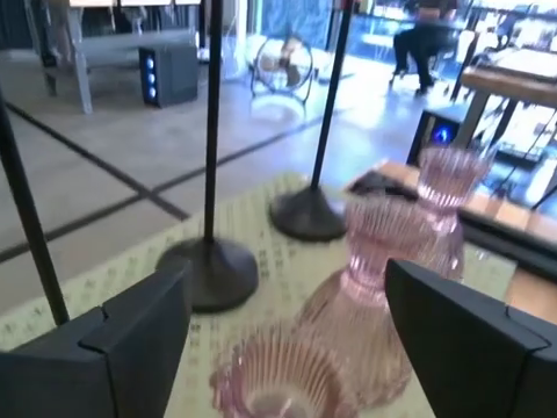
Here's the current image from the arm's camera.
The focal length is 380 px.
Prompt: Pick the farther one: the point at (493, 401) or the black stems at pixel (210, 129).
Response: The black stems at pixel (210, 129) is the farther one.

